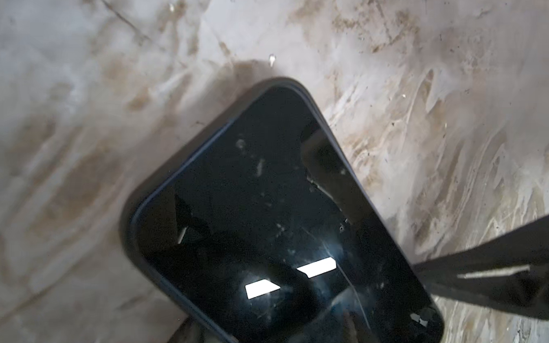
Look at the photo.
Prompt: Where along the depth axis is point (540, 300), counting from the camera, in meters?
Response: That's 0.138 meters.

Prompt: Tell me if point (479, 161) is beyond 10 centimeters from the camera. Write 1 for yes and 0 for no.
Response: 1

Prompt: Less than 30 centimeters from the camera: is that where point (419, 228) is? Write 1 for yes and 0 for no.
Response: 1

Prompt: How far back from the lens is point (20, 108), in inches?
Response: Estimated at 2.7 inches.

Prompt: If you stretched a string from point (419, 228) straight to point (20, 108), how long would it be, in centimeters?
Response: Somewhere around 17.6 centimeters.

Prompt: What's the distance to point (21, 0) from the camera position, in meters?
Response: I'd estimate 0.068 meters.

